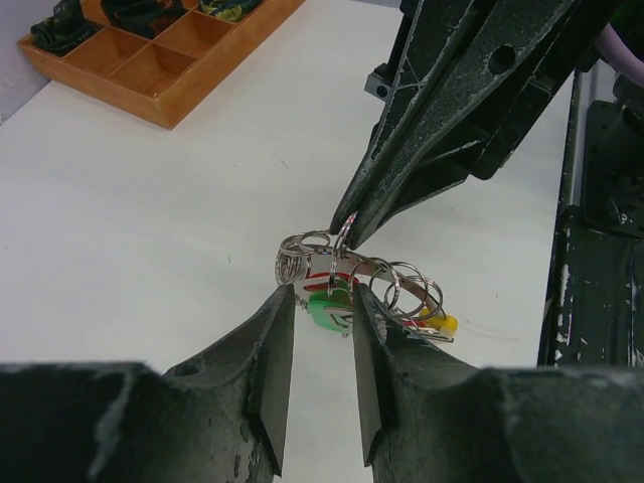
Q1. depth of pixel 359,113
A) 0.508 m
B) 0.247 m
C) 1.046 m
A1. A) 0.508 m

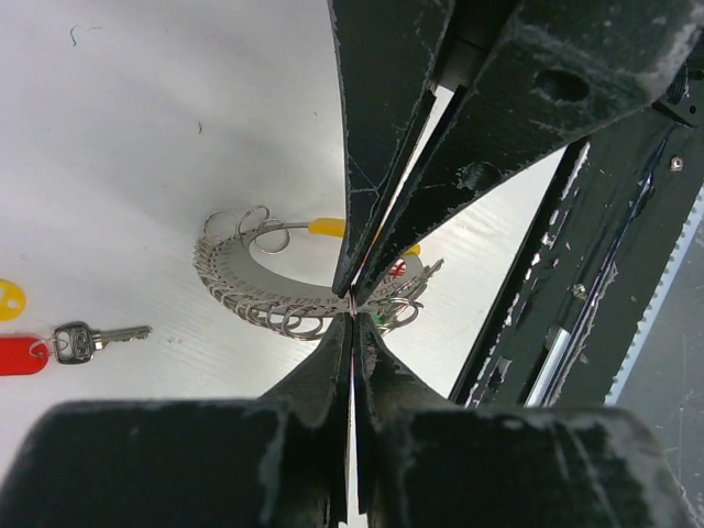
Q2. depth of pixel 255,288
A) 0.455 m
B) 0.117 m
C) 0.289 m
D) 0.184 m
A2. D) 0.184 m

